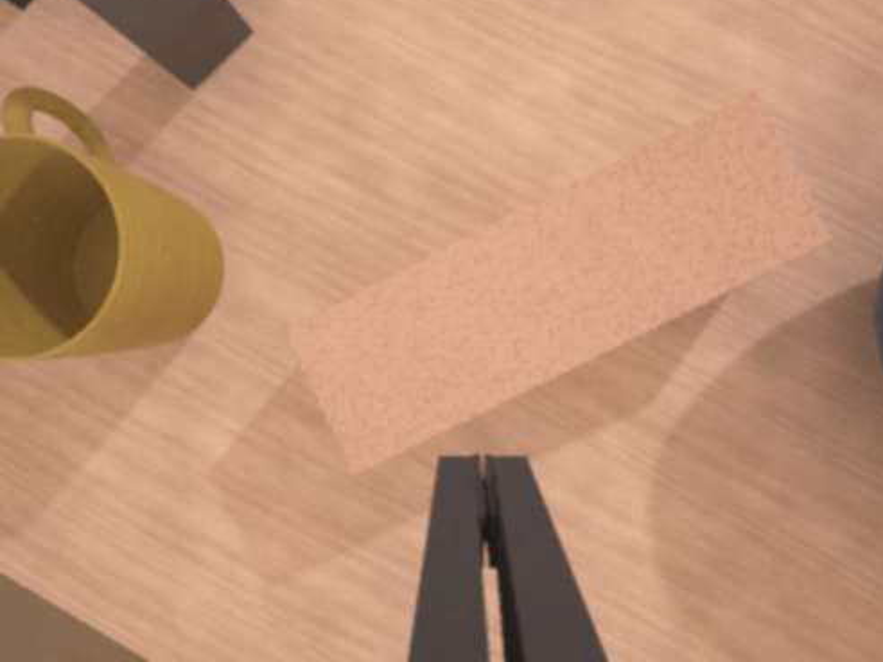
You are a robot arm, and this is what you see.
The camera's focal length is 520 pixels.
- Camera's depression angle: 85 degrees
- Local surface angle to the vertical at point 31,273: 2 degrees
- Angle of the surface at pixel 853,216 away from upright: 90 degrees
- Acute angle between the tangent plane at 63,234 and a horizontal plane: 86 degrees
